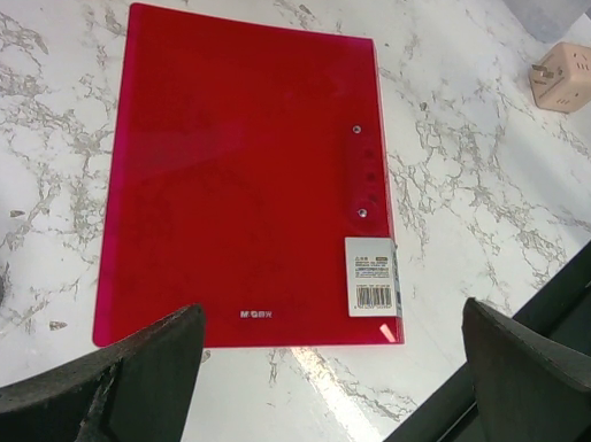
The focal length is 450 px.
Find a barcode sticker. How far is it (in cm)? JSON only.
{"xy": [371, 278], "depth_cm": 39.0}
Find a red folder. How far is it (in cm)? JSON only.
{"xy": [237, 176], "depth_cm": 38.9}
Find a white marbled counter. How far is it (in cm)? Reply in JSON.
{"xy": [478, 199], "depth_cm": 46.9}
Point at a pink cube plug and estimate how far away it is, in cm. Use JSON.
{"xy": [566, 77], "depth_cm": 49.6}
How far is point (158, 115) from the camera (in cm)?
38.4
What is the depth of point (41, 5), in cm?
38.3
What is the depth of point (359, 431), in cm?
36.0
